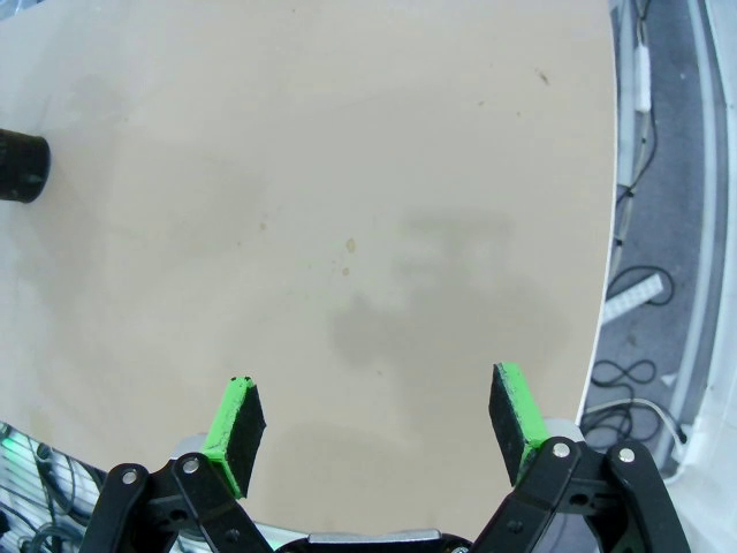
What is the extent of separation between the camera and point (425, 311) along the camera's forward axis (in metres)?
0.347

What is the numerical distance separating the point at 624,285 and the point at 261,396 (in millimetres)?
1168

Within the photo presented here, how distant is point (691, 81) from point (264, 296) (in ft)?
5.281

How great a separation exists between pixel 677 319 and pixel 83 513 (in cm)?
166.5

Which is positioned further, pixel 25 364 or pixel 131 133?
pixel 25 364

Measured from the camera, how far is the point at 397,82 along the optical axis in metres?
0.331

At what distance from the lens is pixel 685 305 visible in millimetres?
1106

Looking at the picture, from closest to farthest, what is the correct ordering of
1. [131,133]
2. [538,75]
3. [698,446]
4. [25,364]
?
[538,75]
[131,133]
[25,364]
[698,446]

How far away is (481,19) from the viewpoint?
320 millimetres

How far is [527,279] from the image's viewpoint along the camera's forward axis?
13.34 inches

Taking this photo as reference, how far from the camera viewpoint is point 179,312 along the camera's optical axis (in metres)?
0.361

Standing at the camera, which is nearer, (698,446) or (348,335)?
(348,335)

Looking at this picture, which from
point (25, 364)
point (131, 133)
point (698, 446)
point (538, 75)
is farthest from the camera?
point (698, 446)

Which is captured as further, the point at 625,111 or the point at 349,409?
the point at 625,111

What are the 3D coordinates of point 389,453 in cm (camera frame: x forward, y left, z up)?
(35.9, -1.9, -15.4)

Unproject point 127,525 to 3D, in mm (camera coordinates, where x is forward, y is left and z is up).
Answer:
(73, 56, -56)

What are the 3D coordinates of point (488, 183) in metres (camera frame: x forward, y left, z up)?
(0.334, -0.100, 0.085)

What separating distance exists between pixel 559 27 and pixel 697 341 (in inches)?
51.64

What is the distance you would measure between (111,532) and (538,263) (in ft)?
1.129

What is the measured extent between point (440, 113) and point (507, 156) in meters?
0.067

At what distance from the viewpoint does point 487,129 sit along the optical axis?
33.0 cm

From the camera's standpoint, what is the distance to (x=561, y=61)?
12.56 inches

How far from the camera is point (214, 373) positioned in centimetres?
36.3
